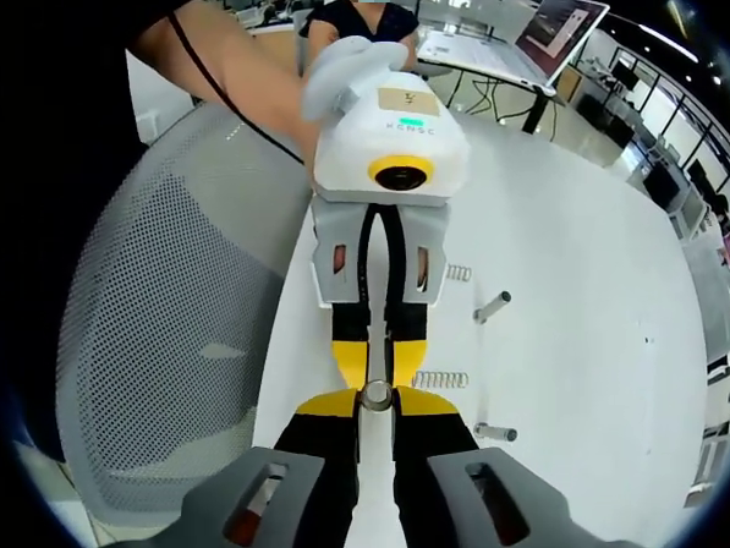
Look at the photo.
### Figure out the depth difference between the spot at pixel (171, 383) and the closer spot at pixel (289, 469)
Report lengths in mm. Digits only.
109

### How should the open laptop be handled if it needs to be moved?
It should be closed gently and lifted by its base rather than by its screen.

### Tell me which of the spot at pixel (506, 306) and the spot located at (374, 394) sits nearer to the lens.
spot located at (374, 394)

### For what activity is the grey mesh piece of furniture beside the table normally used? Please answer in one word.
Sitting

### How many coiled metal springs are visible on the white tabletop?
Two coiled metal springs are visible on the tabletop.

